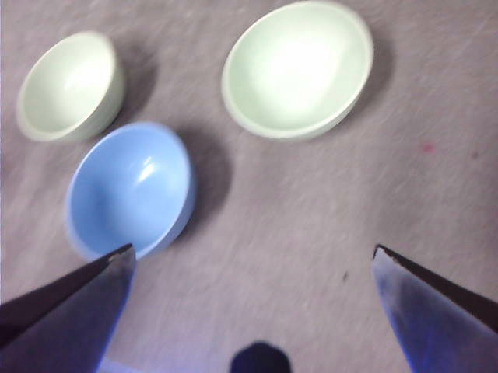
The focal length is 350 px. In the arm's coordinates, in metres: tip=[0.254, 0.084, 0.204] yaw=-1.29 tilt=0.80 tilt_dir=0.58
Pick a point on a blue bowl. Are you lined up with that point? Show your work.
Blue bowl: at (131, 190)
Going straight down, the gripper lands at: (318, 295)
Error right in the image ≈ -0.203 m
Error up in the image ≈ 0.118 m
Image right, in the arm's axes = (cos(yaw), sin(yaw)) = (cos(-1.29), sin(-1.29)) = (0.277, -0.961)
Image up, in the arm's axes = (-sin(yaw), cos(yaw)) = (0.961, 0.277)
Move = error right × image right + error up × image up = -0.203 × (0.277, -0.961) + 0.118 × (0.961, 0.277) = (0.057, 0.228) m
Target = tip + move = (0.254, 0.084) + (0.057, 0.228) = (0.311, 0.312) m
Length of the move = √(0.057² + 0.228²) = 0.235 m
Lined up (within 0.02 m)? 0.235 ≥ 0.02, so no
